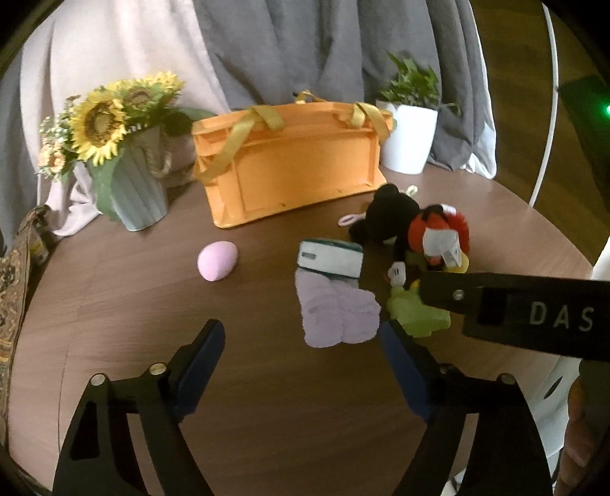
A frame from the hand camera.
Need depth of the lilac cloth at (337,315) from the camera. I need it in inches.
The lilac cloth at (337,315) sits about 5.9 inches away.
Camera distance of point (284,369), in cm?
Point (284,369) sits about 17.1 centimeters away.
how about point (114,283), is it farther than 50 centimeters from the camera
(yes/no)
no
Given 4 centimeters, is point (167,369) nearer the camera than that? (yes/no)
no
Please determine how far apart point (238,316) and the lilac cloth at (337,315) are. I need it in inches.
They're about 4.1 inches apart.
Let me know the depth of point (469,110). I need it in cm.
Approximately 36.6 centimeters.
